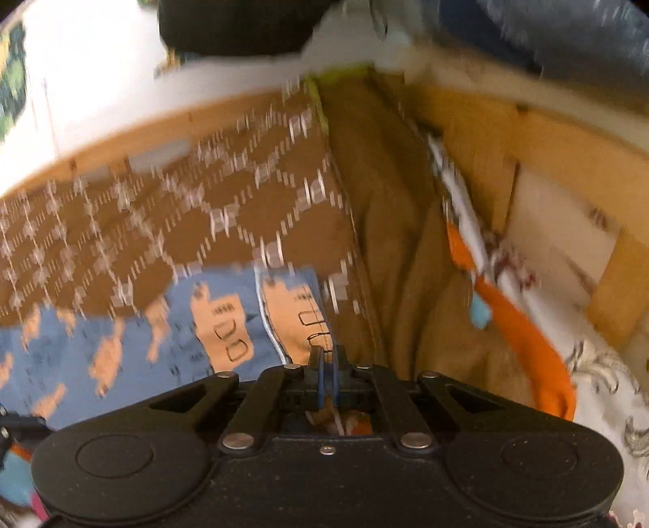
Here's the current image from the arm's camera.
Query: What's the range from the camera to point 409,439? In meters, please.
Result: ~0.055 meters.
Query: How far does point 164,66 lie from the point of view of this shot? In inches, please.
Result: ~16.8 inches.
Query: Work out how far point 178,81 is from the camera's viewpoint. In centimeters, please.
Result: ~45.5 centimeters.
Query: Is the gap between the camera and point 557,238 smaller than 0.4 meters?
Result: Yes.
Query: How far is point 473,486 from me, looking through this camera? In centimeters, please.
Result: ~3.9 centimeters.
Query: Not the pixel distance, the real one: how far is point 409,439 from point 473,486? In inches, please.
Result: ~0.7 inches.
